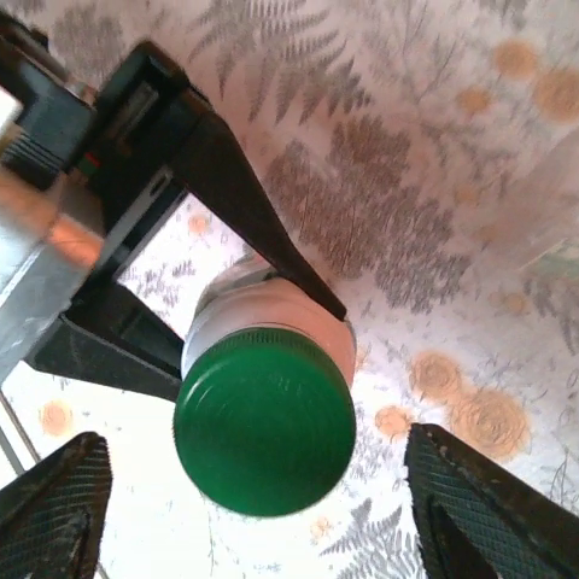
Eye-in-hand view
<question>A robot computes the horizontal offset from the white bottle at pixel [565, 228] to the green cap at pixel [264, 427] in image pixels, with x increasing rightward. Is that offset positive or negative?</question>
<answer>Negative</answer>
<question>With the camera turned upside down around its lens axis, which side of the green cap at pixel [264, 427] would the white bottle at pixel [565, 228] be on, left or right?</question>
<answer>Left</answer>
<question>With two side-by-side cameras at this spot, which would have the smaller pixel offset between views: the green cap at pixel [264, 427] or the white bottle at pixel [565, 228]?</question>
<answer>The white bottle</answer>
